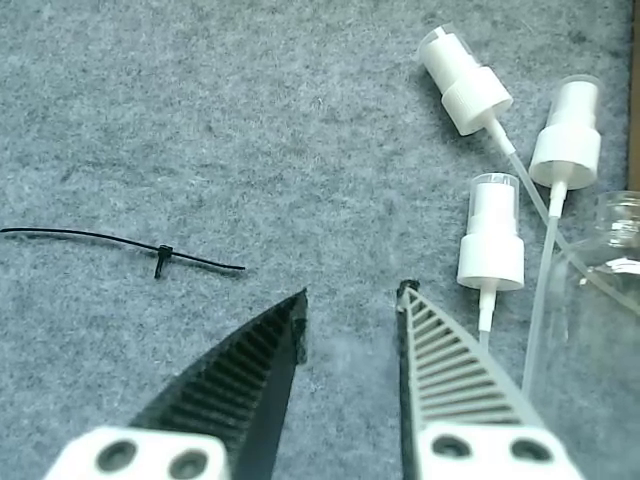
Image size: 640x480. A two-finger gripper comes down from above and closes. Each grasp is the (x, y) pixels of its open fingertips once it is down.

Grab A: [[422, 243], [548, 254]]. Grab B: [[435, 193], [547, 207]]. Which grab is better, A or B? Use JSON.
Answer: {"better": "A", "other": "blocked"}

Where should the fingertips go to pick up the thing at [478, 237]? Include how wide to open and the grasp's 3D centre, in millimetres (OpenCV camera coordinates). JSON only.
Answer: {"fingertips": [[427, 242], [545, 262]], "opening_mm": 44, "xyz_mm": [64, 5, 173]}

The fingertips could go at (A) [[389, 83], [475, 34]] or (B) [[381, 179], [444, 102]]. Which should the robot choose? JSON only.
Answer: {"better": "A", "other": "finger_hits_object"}

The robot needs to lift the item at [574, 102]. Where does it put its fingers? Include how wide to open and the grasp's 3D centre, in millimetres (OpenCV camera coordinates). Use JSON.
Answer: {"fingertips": [[412, 117], [613, 99]], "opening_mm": 80, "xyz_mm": [79, -53, 185]}

